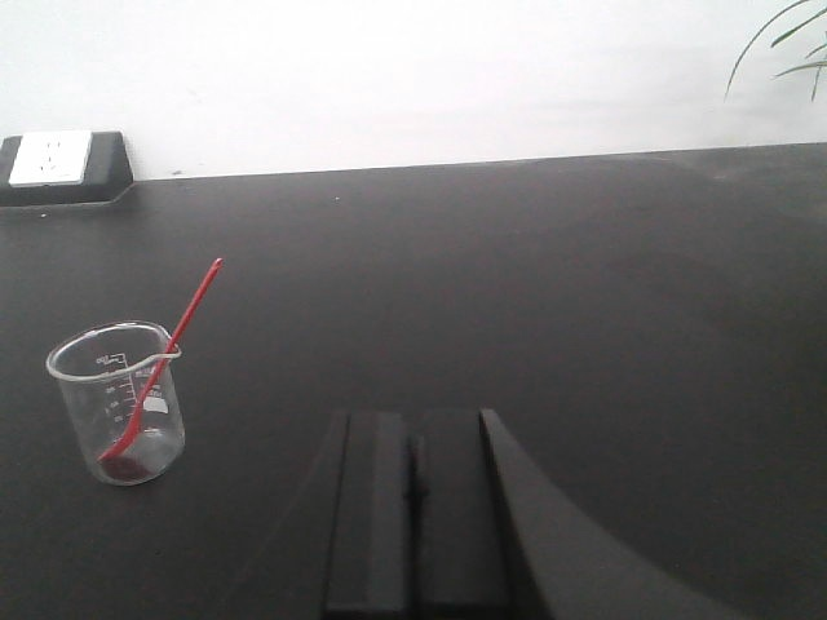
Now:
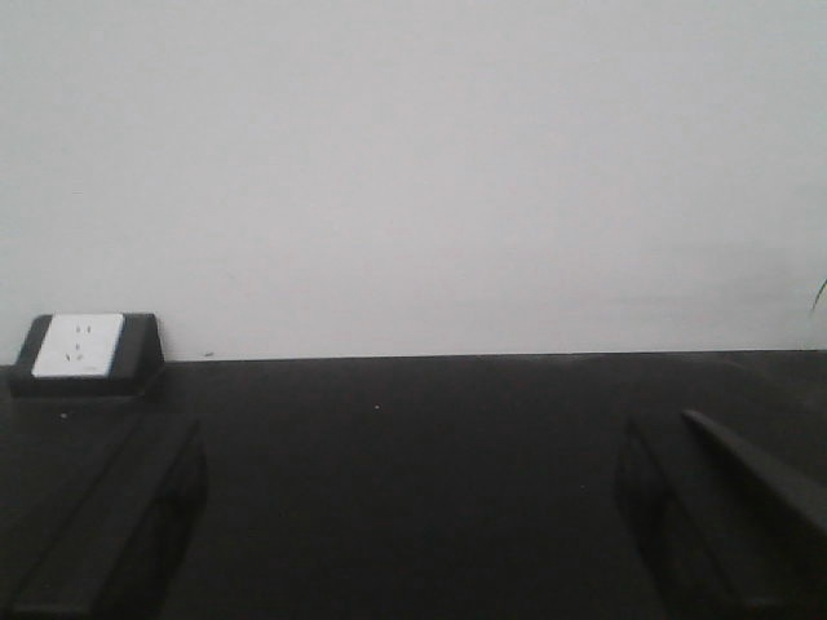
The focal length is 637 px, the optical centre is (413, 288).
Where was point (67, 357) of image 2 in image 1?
[41, 167]
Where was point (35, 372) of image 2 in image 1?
[12, 181]
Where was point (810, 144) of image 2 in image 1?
out of view
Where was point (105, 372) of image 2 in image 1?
[78, 179]
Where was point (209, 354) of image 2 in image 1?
[177, 172]
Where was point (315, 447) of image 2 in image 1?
[283, 221]
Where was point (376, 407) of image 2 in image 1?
[337, 197]
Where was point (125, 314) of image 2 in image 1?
[94, 132]
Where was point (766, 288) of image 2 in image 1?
[689, 89]
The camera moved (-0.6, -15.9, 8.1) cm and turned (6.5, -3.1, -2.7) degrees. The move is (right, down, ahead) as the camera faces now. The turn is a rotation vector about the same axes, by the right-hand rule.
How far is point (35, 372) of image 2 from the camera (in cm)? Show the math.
Same point in image 1: (12, 181)
Lens distortion: small
Without the rotation = (12, 181) rotated by (-6.5, 3.1, 2.7) degrees = (67, 239)
Shift in y = 239 − 372 = -133 px
Pixels from centre = 239 − 288 = -49 px
Depth = (focal length × move down − pixels from centre × move ahead) / shift = (637 × (-15.9) − (-49) × 8.1) / (-133) = (-10128.3 − (-396.9)) / (-133) = -9731.4 / (-133) = 73.2 cm
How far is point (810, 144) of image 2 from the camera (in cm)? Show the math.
Same point in image 1: out of view, so can't triangulate
Depth ≈ 76.2 cm
